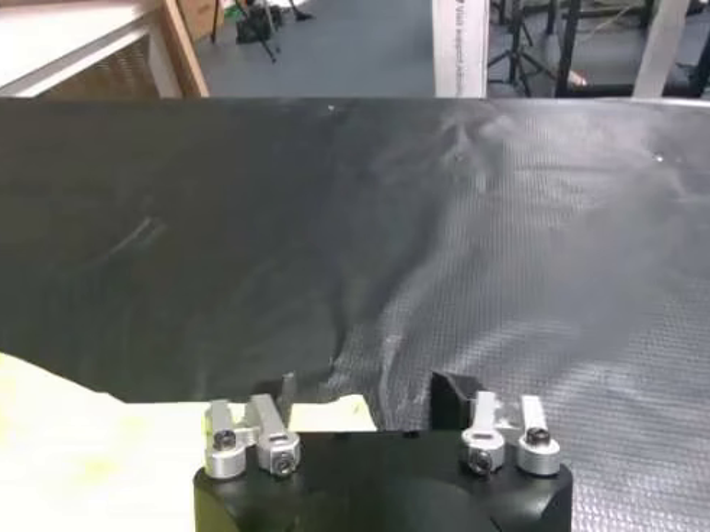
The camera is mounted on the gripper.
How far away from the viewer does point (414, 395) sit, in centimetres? 23.0 cm
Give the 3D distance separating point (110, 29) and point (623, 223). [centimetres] 107.9 cm
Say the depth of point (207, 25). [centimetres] 364.9 cm
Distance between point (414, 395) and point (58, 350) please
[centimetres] 21.3 cm
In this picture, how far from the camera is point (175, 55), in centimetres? 114.0 cm
